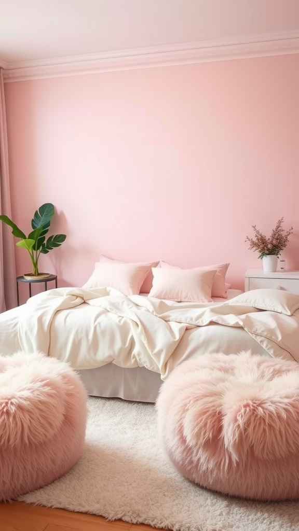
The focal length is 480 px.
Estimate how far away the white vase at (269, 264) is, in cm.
428.5
